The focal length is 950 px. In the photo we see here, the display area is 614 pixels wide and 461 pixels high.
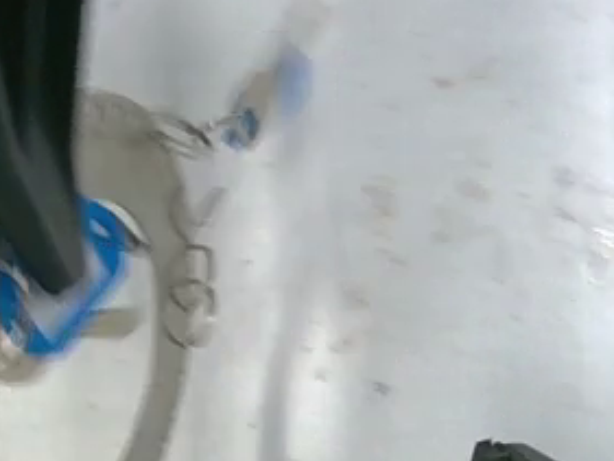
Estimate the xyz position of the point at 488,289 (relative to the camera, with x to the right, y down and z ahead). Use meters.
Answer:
(0.062, 0.021, 0.332)

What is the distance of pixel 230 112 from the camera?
0.37 metres

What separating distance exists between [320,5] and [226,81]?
0.146 feet

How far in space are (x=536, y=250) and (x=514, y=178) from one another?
26 mm

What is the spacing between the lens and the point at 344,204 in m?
0.35

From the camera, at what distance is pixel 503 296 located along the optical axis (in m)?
0.33

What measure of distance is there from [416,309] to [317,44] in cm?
10.5

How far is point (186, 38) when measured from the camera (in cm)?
37.7

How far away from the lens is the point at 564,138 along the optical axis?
13.12 inches

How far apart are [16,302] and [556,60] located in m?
0.22

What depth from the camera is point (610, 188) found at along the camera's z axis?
327 mm

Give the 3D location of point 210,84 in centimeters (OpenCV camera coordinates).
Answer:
(-3.8, -5.5, 37.1)

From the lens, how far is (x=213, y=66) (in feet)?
1.22

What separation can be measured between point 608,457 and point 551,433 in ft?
0.06

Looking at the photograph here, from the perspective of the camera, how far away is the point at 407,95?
1.148ft

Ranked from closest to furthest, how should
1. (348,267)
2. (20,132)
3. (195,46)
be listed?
(20,132), (348,267), (195,46)

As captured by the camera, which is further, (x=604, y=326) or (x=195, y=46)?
(x=195, y=46)

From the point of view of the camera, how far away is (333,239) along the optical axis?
0.35 metres

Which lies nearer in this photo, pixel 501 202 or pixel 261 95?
pixel 501 202

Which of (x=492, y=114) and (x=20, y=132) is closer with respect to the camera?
(x=20, y=132)

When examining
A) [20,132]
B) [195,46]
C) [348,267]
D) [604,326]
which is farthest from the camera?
[195,46]

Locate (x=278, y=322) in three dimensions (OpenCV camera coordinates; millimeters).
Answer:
(-11, 34, 350)

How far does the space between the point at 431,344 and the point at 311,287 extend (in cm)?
4.8
